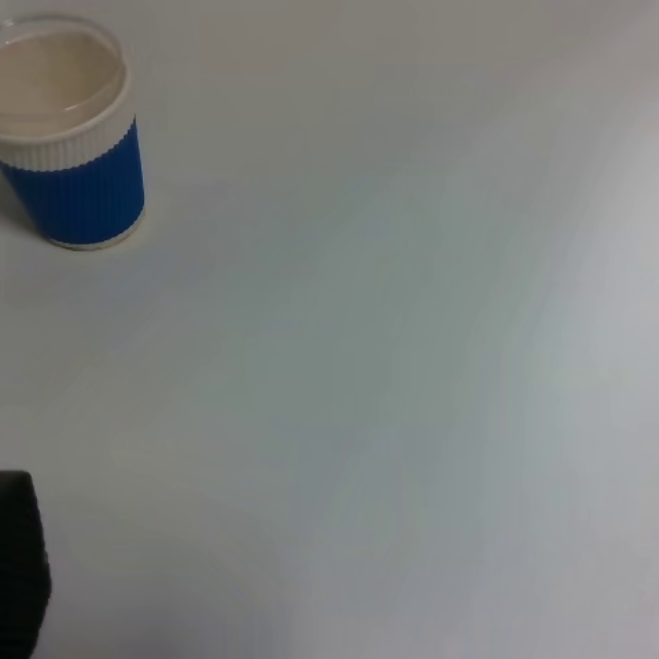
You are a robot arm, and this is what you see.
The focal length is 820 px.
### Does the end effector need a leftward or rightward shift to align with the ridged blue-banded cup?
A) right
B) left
B)

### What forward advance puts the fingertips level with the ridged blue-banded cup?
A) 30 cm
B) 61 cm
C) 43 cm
A)

